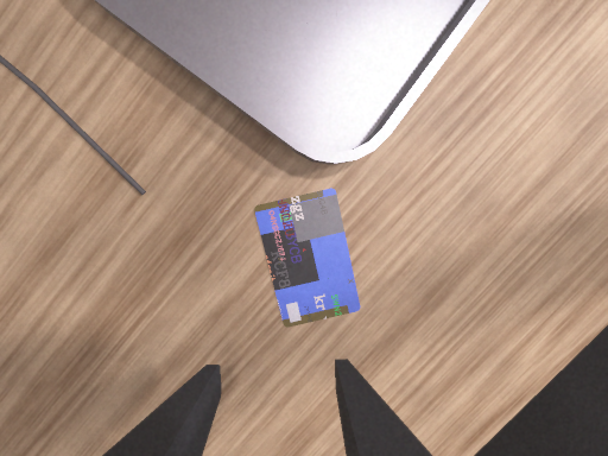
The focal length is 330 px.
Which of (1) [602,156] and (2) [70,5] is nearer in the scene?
(2) [70,5]

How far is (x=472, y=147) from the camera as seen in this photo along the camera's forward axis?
0.214 meters

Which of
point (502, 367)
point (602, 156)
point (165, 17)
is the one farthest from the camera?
point (502, 367)

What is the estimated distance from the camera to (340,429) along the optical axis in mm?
243

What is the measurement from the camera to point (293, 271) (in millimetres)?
222

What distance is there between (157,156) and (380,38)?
154 millimetres

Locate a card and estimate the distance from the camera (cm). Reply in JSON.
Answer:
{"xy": [308, 257], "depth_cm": 22.1}

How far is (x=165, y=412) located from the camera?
0.085 m

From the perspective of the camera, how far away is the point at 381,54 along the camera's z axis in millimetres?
200

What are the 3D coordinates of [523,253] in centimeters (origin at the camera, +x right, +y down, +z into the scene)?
(14.9, 1.7, 22.6)

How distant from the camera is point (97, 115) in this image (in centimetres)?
20.3

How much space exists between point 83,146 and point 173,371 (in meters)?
0.159

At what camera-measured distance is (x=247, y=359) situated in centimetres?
23.1

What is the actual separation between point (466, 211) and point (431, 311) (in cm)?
7.2

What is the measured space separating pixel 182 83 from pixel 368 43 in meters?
0.115

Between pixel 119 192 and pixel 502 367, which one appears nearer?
pixel 119 192

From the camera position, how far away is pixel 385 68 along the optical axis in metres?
0.201

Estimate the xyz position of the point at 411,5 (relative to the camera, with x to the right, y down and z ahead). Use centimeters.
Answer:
(6.3, -13.2, 19.6)
